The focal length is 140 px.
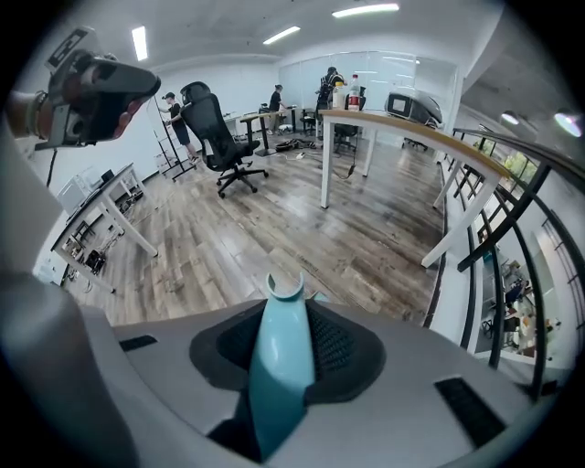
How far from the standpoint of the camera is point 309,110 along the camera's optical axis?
3467 millimetres

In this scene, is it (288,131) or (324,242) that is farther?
(288,131)

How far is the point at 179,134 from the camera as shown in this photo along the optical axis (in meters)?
2.130

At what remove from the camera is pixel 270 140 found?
3.338 metres

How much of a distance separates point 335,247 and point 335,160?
1.688 meters

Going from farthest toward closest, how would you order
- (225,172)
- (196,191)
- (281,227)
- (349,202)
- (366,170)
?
(225,172)
(196,191)
(366,170)
(349,202)
(281,227)

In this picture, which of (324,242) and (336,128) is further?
(336,128)

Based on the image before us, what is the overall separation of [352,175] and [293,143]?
152.4 cm

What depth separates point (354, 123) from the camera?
598 mm

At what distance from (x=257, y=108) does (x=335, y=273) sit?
5856mm

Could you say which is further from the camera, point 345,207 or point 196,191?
point 196,191

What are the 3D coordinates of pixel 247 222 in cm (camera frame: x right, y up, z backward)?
(-39.0, 8.4, -117.6)

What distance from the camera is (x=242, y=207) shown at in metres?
1.327

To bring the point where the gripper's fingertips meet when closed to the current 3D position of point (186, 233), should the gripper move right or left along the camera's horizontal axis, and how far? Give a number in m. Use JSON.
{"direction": "left", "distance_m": 1.027}

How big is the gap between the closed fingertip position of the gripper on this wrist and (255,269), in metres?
0.822

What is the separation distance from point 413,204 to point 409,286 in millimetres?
992

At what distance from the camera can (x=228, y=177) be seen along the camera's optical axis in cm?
163.7

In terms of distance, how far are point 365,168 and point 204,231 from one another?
1.936 metres

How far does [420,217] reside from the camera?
1052 mm

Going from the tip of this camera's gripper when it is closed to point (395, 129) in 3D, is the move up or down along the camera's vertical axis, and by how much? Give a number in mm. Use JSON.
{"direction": "up", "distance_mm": 534}

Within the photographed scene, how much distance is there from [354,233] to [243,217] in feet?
3.146

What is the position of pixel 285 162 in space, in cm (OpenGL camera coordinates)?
(-9.9, 111.0, -205.7)

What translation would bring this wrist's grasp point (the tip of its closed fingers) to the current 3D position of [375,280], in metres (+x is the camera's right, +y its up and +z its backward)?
(0.515, -0.240, -0.639)

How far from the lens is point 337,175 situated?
5.425 ft

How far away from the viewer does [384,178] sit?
155.8cm

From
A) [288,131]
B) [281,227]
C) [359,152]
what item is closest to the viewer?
[281,227]

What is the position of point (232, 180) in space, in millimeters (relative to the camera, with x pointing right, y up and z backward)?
(-711, 621, -1533)
